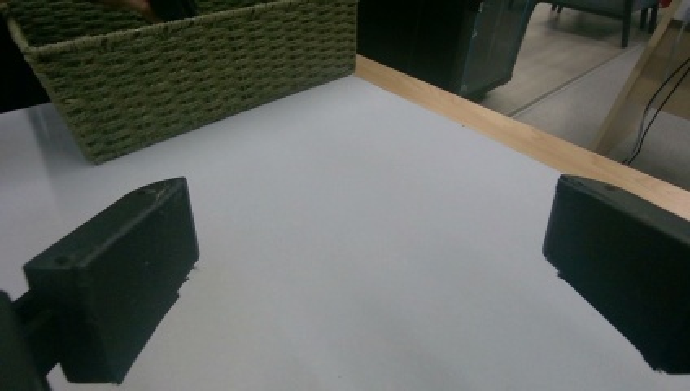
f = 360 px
Which one's further back, point (199, 308) or point (228, 180)? -> Point (228, 180).
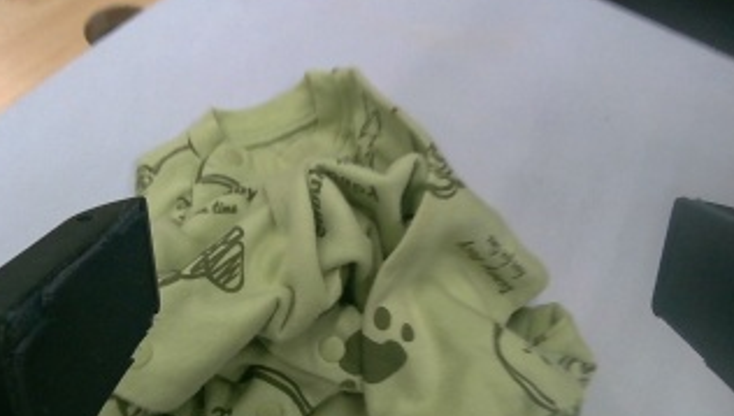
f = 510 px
Which one's further back, point (207, 319) or point (400, 131)? -> Point (400, 131).
